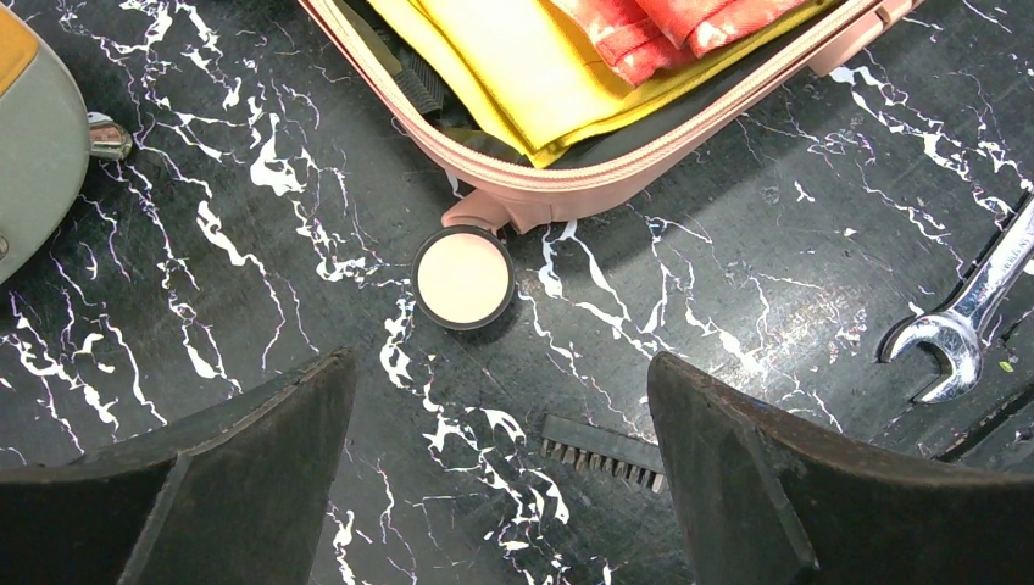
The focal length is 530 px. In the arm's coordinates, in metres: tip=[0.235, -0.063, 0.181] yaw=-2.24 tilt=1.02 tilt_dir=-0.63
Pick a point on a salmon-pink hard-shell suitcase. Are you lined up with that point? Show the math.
Salmon-pink hard-shell suitcase: pixel (526, 198)
Spot straight below the gripper: (520, 367)
Gap right in the picture: about 0.007 m
Gap up in the picture: about 0.068 m
Picture right, in the arm's axes = (cos(yaw), sin(yaw)) = (cos(-2.24), sin(-2.24)) = (-0.620, -0.784)
Picture up, in the arm's axes = (-sin(yaw), cos(yaw)) = (0.784, -0.620)
Move = gap right * picture right + gap up * picture up = 0.007 * (-0.620, -0.784) + 0.068 * (0.784, -0.620) = (0.049, -0.048) m
Target = tip + move = (0.235, -0.063) + (0.049, -0.048) = (0.284, -0.111) m
Length of the move = sqrt(0.049^2 + (-0.048)^2) = 0.069 m
Lined up (within 0.02 m)? 0.069 >= 0.02, so no
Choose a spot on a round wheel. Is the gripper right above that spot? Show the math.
Round wheel: pixel (465, 283)
Spot straight below the gripper: (520, 367)
Gap right in the picture: about -0.026 m
Gap up in the picture: about 0.042 m
Picture right, in the arm's axes = (cos(yaw), sin(yaw)) = (cos(-2.24), sin(-2.24)) = (-0.620, -0.784)
Picture up, in the arm's axes = (-sin(yaw), cos(yaw)) = (0.784, -0.620)
Move = gap right * picture right + gap up * picture up = -0.026 * (-0.620, -0.784) + 0.042 * (0.784, -0.620) = (0.049, -0.006) m
Target = tip + move = (0.235, -0.063) + (0.049, -0.006) = (0.284, -0.069) m
Length of the move = sqrt(0.049^2 + (-0.006)^2) = 0.049 m
Lined up (within 0.02 m)? 0.049 >= 0.02, so no
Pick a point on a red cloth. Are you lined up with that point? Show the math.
Red cloth: pixel (651, 35)
Spot straight below the gripper: (520, 367)
Gap right in the picture: about 0.069 m
Gap up in the picture: about 0.162 m
Picture right, in the arm's axes = (cos(yaw), sin(yaw)) = (cos(-2.24), sin(-2.24)) = (-0.620, -0.784)
Picture up, in the arm's axes = (-sin(yaw), cos(yaw)) = (0.784, -0.620)
Move = gap right * picture right + gap up * picture up = 0.069 * (-0.620, -0.784) + 0.162 * (0.784, -0.620) = (0.084, -0.155) m
Target = tip + move = (0.235, -0.063) + (0.084, -0.155) = (0.319, -0.218) m
Length of the move = sqrt(0.084^2 + (-0.155)^2) = 0.176 m
Lined up (within 0.02 m)? 0.176 >= 0.02, so no
